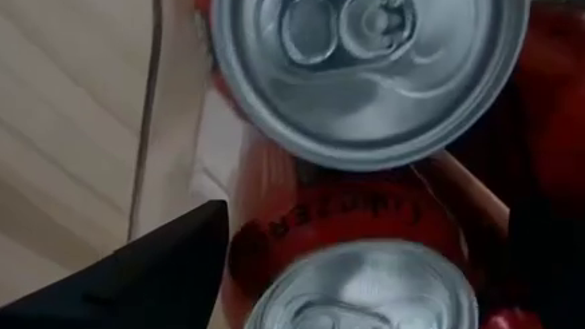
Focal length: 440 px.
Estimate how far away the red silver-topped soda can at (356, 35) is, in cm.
7.8
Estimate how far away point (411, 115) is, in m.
0.081
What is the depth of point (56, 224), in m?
0.214
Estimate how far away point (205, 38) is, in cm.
19.3
